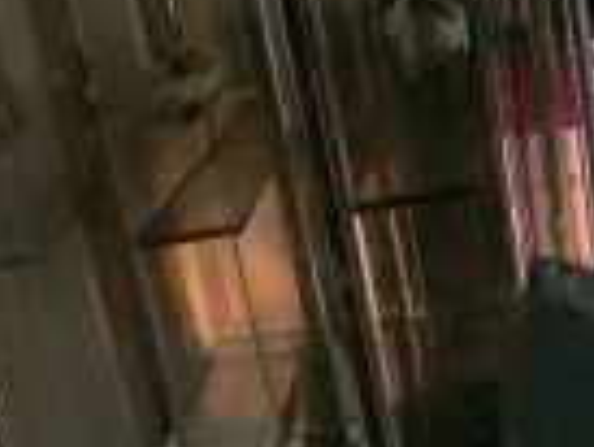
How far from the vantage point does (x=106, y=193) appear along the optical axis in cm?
14.3

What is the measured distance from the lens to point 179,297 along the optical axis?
0.148 m

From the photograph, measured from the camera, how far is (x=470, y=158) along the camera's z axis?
0.136m

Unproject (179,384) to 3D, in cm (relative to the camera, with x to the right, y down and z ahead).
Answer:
(-1.9, 2.6, 15.2)

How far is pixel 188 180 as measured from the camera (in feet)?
0.464

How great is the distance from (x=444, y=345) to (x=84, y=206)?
0.058 m

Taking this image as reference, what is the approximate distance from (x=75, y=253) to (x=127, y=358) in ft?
0.064

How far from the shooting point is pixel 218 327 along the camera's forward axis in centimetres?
14.9

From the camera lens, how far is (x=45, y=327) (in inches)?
5.95

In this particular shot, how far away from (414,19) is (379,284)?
0.127 ft

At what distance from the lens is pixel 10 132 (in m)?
0.141

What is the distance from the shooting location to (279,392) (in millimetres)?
151

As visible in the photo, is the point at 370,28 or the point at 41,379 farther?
the point at 41,379

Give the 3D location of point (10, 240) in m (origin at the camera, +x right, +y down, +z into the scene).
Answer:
(-0.046, 0.003, 0.147)

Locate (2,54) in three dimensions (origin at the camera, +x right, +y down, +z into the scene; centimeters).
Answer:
(-4.4, -2.5, 13.7)

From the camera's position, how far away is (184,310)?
148mm

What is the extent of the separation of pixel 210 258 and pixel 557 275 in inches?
2.35

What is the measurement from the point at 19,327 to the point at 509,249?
7.7 centimetres

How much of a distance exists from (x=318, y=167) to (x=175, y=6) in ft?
0.101

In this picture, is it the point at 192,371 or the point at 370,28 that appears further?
the point at 192,371
